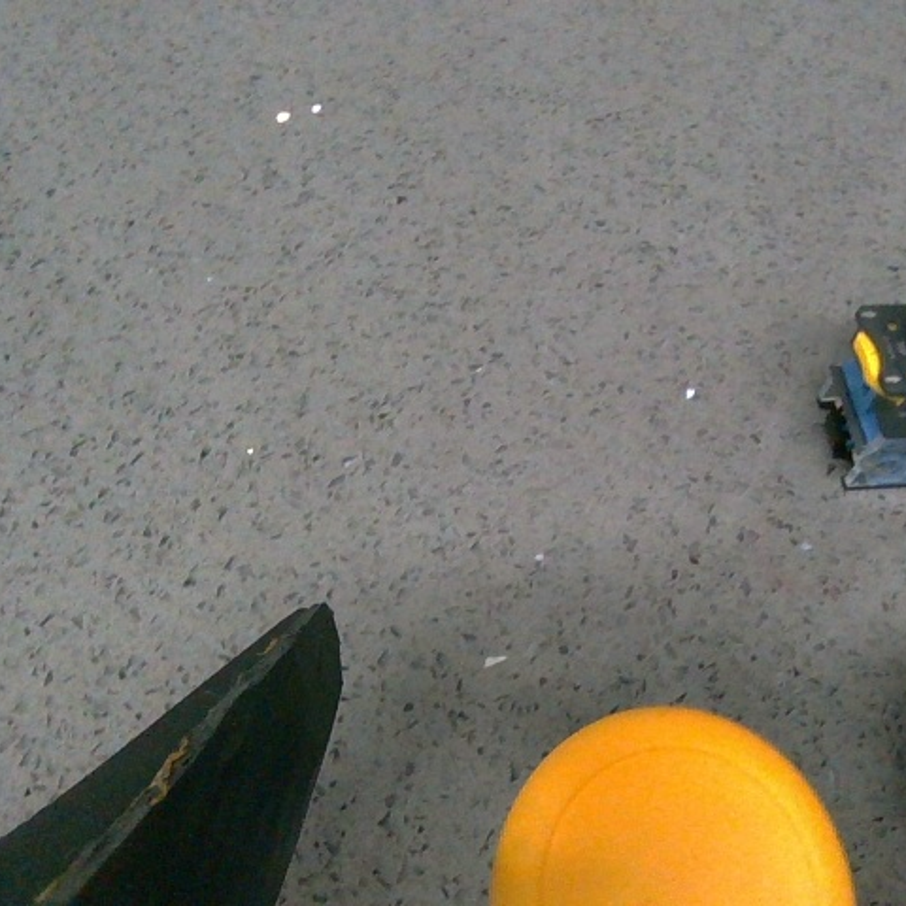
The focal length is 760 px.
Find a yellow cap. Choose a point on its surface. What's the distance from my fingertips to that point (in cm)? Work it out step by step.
Where the fingertips would meet: at (631, 623), depth ≈ 10.2 cm
Yellow cap: at (672, 812), depth ≈ 7.8 cm
Ahead = object depth − fingertip depth = 7.8 − 10.2 = -2.4 cm
Right of the fingertips ≈ 0.2 cm
Down from the fingertips ≈ 1.5 cm
Total distance = √(ahead² + right² + down²) = √((-2.4)² + 0.2² + 1.5²) = 2.8 cm
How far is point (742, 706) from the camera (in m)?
0.16
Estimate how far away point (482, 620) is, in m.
0.17
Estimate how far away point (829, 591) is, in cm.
17.4
